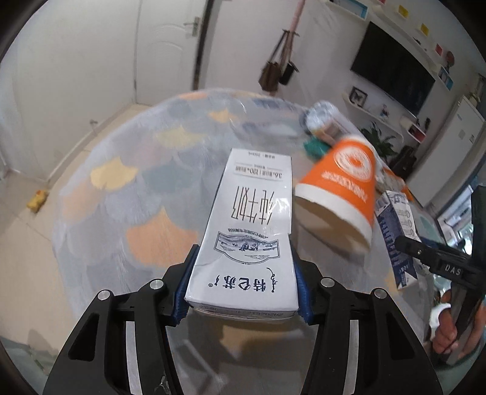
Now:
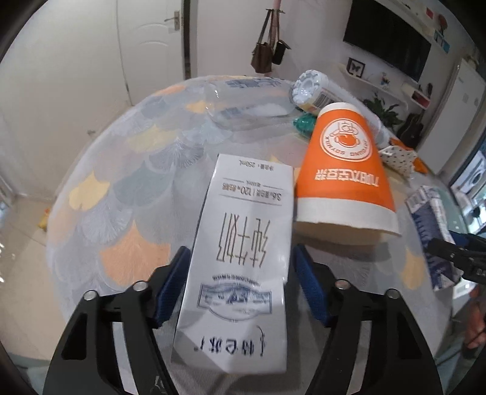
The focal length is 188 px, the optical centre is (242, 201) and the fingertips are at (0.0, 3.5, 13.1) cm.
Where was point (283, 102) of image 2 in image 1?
[294, 124]
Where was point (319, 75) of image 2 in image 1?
[332, 107]
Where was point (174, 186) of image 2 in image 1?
[203, 183]
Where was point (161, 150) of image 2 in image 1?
[189, 149]
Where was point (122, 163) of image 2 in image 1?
[150, 153]
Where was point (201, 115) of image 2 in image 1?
[223, 125]
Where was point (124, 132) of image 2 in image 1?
[152, 126]
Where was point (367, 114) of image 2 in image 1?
[369, 146]
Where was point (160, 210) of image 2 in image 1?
[189, 201]
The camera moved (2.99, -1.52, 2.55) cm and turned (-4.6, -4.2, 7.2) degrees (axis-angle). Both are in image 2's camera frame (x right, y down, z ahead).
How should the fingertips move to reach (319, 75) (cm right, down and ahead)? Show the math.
Same point in image 1: (332, 107)
Lens distortion: large, but it has little effect on this depth
Without the rotation = (332, 107) rotated by (4.6, 4.2, -7.2) degrees = (340, 71)
Shift in x = 340 - 319 = 21 px
Pixels from centre = 340 - 242 = 98 px
Depth = (focal length * move right - pixels from centre * move ahead) / shift = (188 * 2.99 - 98 * 2.55) / 21 = (562.12 - 249.9) / 21 = 312.22 / 21 = 14.9 cm
Right of the camera ≈ 7.9 cm
Down from the camera ≈ -13.0 cm
From the fingertips = (right, down, depth) - fingertips = (7.9, -13.0, 14.9) - (0.0, 3.5, 13.1) = (7.9, -16.5, 1.8) cm
Between the fingers? no
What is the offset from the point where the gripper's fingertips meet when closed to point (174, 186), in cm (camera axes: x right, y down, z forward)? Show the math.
Same point in image 1: (203, 183)
Lens distortion: small
Without the rotation = (203, 183) rotated by (4.6, 4.2, -7.2) degrees = (214, 172)
Shift in x = 214 - 174 = 40 px
Pixels from centre = 214 - 242 = -28 px
Depth = (focal length * move right - pixels from centre * move ahead) / shift = (188 * 2.99 - (-28) * 2.55) / 40 = (562.12 - (-71.4)) / 40 = 633.52 / 40 = 15.8 cm
Right of the camera ≈ -6.0 cm
Down from the camera ≈ -1.3 cm
From the fingertips = (right, down, depth) - fingertips = (-6.0, -1.3, 15.8) - (0.0, 3.5, 13.1) = (-6.0, -4.8, 2.7) cm
Between the fingers? no
